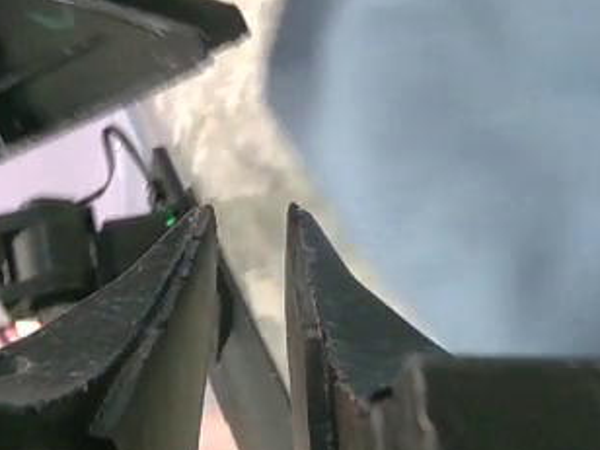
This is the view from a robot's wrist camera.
> Farther one, point (180, 236) or point (375, 336)?
point (180, 236)
> How far away does point (552, 427) sit from the point where this was shot? Answer in inches.
1.3 inches
> quick check: point (0, 250) or point (30, 94) closer to cam?
point (30, 94)
